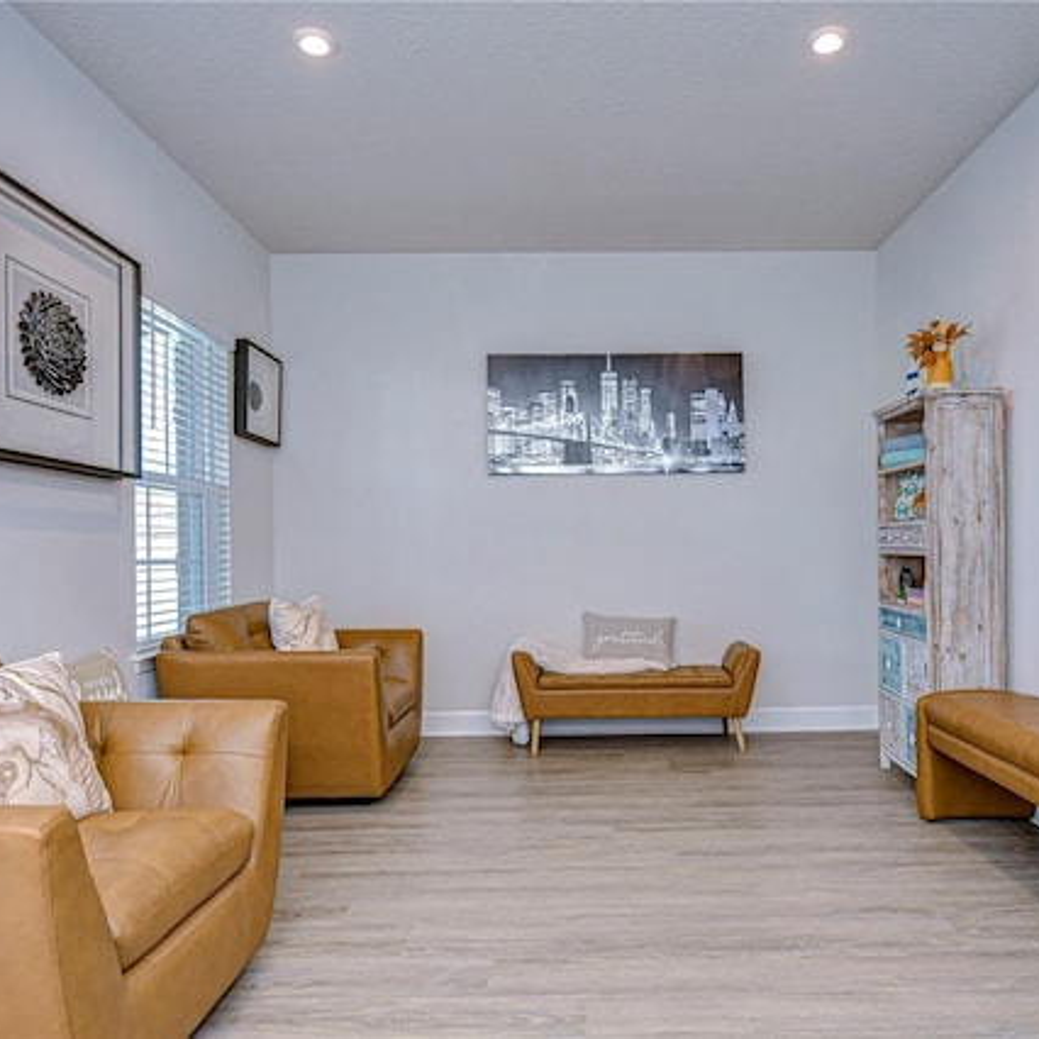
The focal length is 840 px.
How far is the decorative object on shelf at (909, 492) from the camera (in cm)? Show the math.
Endpoints: (910, 470), (909, 519)
Physical span ~ 23.6 cm
Span in the image = sqrt((910 - 909)**2 + (519 - 470)**2) = 49 px
Distance from the camera = focal length * physical span / span in the image = 840 * 23.6 / 49 = 404.6 cm
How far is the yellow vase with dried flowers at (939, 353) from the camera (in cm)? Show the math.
Endpoints: (937, 318), (937, 387)
Physical span ~ 31.2 cm
Span in the image = 387 - 318 = 69 px
Distance from the camera = focal length * physical span / span in the image = 840 * 31.2 / 69 = 379.8 cm
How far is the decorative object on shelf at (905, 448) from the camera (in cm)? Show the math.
Endpoints: (880, 454), (925, 447)
Physical span ~ 21.8 cm
Span in the image = sqrt((925 - 880)**2 + (454 - 447)**2) = 46 px
Distance from the camera = focal length * physical span / span in the image = 840 * 21.8 / 46 = 398.1 cm
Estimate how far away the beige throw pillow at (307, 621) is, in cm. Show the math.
Endpoints: (268, 628), (335, 628)
Physical span ~ 33.4 cm
Span in the image = 335 - 268 = 67 px
Distance from the camera = focal length * physical span / span in the image = 840 * 33.4 / 67 = 418.7 cm
